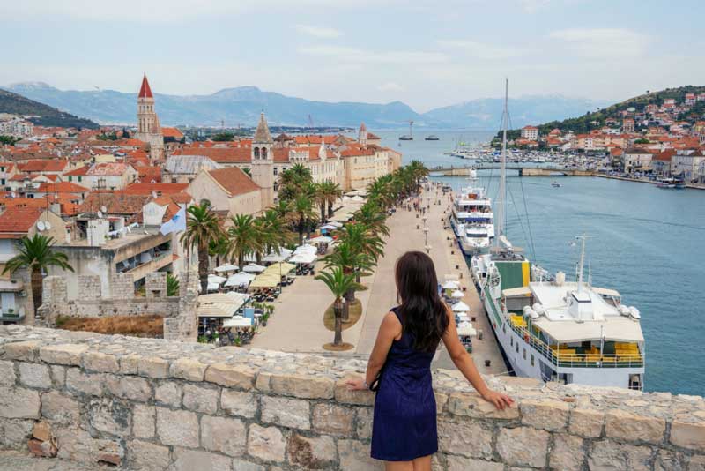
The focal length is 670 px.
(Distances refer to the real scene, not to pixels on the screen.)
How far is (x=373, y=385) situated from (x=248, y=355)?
4.35 ft

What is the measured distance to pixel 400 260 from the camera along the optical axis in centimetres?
420

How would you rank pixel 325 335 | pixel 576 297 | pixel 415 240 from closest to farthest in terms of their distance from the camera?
1. pixel 576 297
2. pixel 325 335
3. pixel 415 240

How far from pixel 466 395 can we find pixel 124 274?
18.6 metres

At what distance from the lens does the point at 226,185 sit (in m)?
64.4

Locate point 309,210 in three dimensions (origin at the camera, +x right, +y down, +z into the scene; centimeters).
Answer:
(-339, -199, 5319)

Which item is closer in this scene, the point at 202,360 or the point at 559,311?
the point at 202,360

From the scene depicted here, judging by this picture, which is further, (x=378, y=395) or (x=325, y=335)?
(x=325, y=335)

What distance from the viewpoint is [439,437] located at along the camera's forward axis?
14.8 ft

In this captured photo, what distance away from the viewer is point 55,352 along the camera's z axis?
536cm

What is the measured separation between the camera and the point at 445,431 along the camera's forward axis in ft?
14.7

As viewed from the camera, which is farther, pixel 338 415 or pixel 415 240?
pixel 415 240

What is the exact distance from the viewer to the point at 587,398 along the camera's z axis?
4.42m

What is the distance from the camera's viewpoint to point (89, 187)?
247 ft

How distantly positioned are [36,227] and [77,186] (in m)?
39.0

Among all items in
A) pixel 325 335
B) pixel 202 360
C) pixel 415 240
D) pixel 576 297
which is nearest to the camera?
pixel 202 360

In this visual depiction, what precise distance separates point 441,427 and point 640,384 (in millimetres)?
21336

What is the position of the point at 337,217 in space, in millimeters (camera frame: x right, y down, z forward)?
(-1483, -1843, 68438)

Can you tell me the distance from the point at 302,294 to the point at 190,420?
33.1 metres

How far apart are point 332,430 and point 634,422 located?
6.52ft

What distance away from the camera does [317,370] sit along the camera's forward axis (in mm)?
4941

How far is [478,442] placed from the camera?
4453 mm

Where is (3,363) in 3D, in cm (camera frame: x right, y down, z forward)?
(-285, 105, 548)
